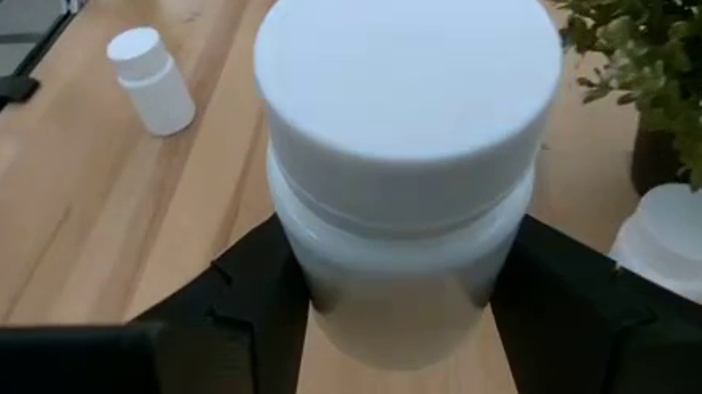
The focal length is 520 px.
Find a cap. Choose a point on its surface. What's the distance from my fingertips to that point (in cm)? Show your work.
Where the fingertips would meet: at (395, 222), depth ≈ 10.9 cm
Cap: at (138, 53), depth ≈ 33.2 cm
Ahead = object depth − fingertip depth = 33.2 − 10.9 = 22.3 cm
Right of the fingertips ≈ -14.3 cm
Down from the fingertips ≈ -7.0 cm
Distance = √(ahead² + right² + down²) = √(22.3² + (-14.3)² + (-7.0)²) = 27.4 cm
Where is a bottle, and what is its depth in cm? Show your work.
Pixel: (152, 82)
Opposite edges: (126, 31), (176, 131)
Span in pixels = √((176 − 126)² + (131 − 31)²) = 112 px
Actual span ≈ 7.6 cm
Depth = focal length × actual span / span in pixels = 520 × 7.6 / 112 = 35.3 cm
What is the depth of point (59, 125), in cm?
40.3
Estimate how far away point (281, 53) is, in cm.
6.0
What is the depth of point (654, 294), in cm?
6.6
